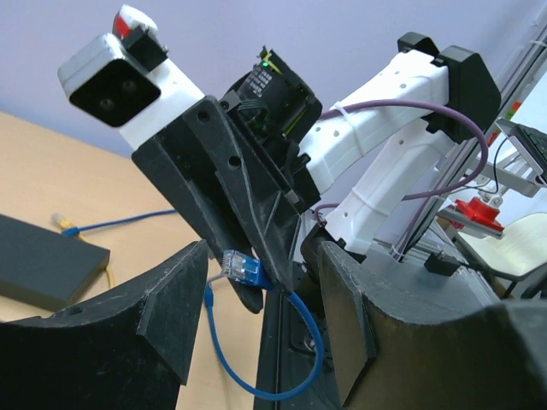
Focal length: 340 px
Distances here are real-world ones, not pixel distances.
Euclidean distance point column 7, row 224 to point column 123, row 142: 361 mm
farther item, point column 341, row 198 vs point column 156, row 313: point column 341, row 198
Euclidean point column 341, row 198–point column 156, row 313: 763 mm
